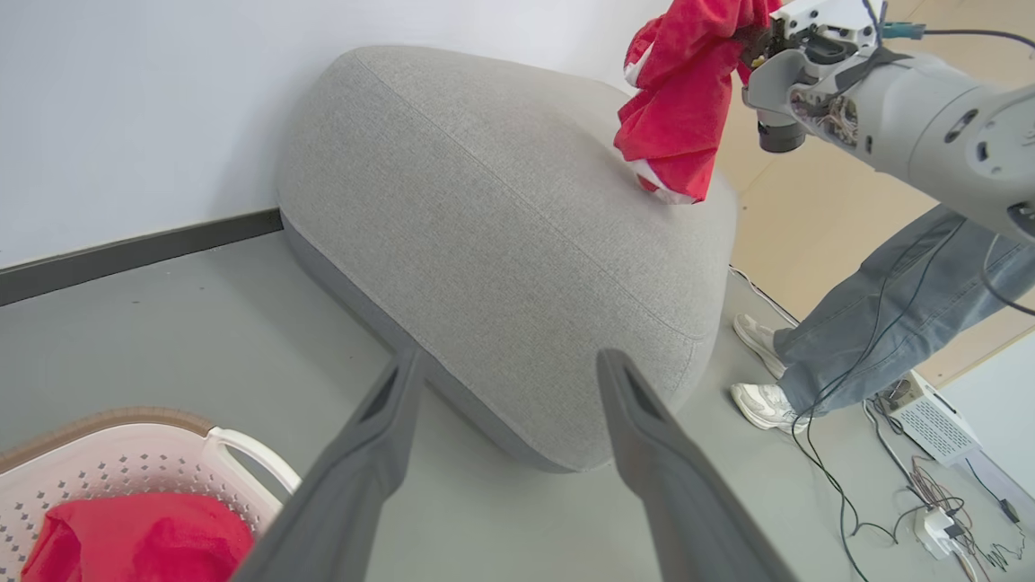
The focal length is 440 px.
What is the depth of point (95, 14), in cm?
32.4
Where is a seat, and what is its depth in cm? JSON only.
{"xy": [500, 233], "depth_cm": 44.6}
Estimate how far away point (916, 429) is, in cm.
161.1
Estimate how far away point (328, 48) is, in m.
0.523
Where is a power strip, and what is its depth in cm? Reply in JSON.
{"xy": [935, 533], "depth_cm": 110.5}
